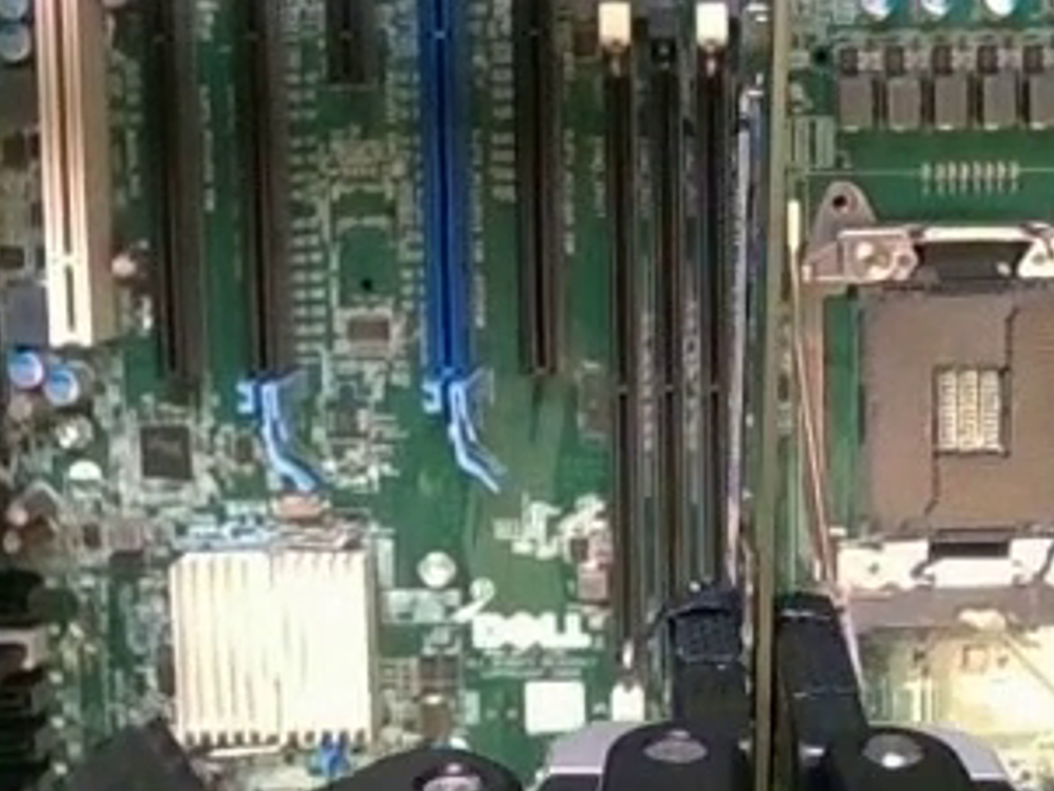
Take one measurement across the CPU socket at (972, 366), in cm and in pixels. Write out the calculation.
Physical span ≈ 8.1 cm
Edges: (965, 225), (985, 589)
Apparent span = sqrt((985 - 965)^2 + (589 - 225)^2) = 365 px
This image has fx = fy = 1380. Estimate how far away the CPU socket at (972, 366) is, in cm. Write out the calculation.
Distance from the camera = focal length * physical span / apparent span = 1380 * 8.1 / 365 = 30.6 cm
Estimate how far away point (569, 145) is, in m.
0.306
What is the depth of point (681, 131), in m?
0.303
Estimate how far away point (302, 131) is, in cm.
30.8
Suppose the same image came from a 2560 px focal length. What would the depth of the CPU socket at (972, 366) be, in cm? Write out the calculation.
Distance from the camera = focal length * physical span / apparent span = 2560 * 8.1 / 365 = 56.8 cm
